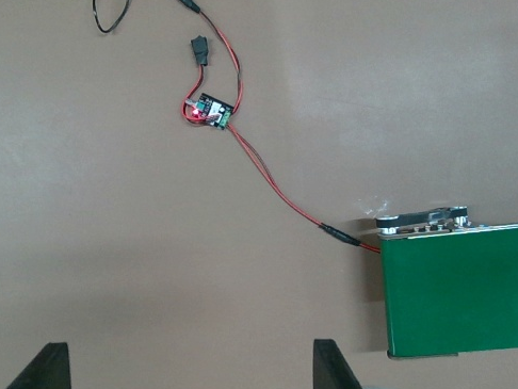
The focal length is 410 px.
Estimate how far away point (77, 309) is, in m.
0.604
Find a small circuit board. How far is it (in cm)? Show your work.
Pixel: (210, 109)
Opposite edges: (195, 103), (228, 119)
Size in pixels = √((228 − 195)² + (119 − 103)²) = 37 px
Physical size ≈ 5.1 cm
Distance from the camera = focal length × physical size ÷ size in pixels = 410 × 5.1 ÷ 37 = 56.5 cm
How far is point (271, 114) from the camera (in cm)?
57.1
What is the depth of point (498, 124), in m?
0.552
